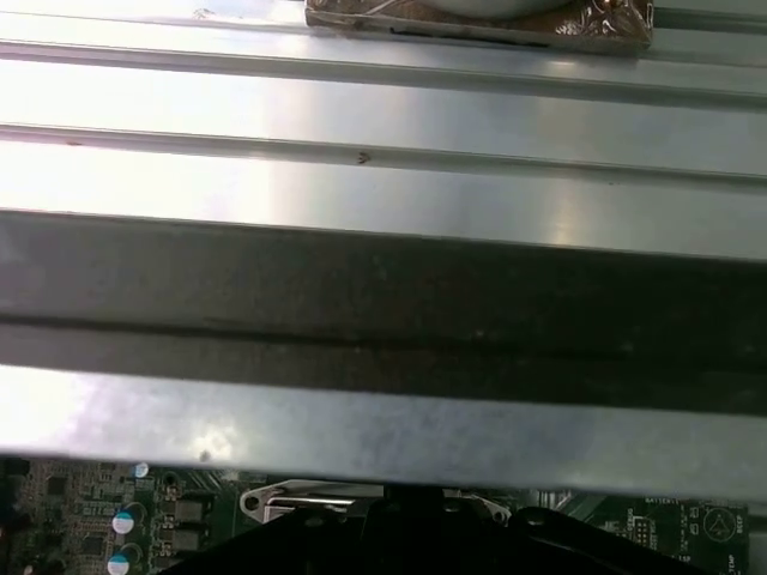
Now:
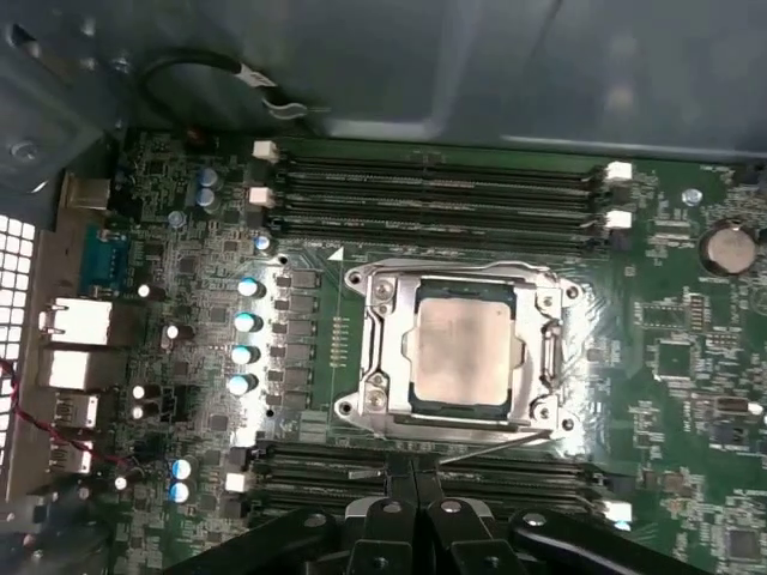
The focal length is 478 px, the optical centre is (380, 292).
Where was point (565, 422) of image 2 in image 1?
out of view
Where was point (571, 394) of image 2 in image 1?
out of view
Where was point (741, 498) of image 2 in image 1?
out of view
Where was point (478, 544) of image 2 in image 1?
on the gripper
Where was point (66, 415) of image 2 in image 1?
out of view
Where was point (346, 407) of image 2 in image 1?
out of view
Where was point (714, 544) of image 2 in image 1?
out of view
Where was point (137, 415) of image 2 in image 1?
out of view
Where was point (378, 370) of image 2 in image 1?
out of view
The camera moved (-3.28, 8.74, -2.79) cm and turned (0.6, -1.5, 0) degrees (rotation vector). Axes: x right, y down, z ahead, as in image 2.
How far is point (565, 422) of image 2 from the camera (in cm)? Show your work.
Same point in image 1: out of view, so can't triangulate
Depth ≈ 20.0 cm
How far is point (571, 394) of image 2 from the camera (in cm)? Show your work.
Same point in image 1: out of view, so can't triangulate
Depth ≈ 20.1 cm
